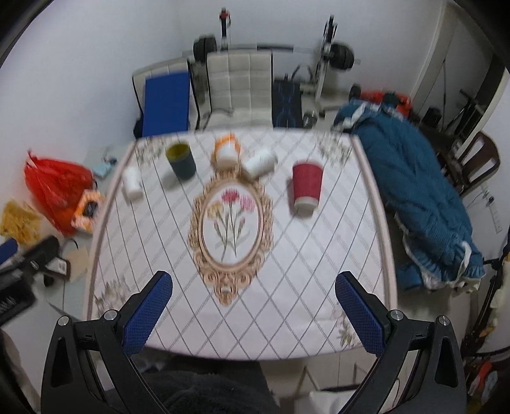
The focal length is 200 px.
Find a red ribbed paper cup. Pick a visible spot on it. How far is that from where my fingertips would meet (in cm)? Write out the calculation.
Where the fingertips would meet: at (254, 270), depth ≈ 12.9 cm
Red ribbed paper cup: at (306, 185), depth ≈ 46.6 cm
Ahead = object depth - fingertip depth = 46.6 - 12.9 = 33.7 cm
Right of the fingertips ≈ 13.0 cm
Down from the fingertips ≈ -11.1 cm
Distance = sqrt(ahead^2 + right^2 + down^2) = sqrt(33.7^2 + 13.0^2 + (-11.1)^2) = 37.8 cm
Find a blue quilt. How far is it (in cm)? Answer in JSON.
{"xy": [414, 190], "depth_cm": 91.0}
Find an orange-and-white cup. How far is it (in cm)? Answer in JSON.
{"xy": [227, 152], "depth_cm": 52.0}
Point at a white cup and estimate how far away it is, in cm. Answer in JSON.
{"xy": [132, 182], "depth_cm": 49.4}
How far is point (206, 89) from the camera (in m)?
1.899
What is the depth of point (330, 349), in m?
0.355
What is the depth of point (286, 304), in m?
0.409
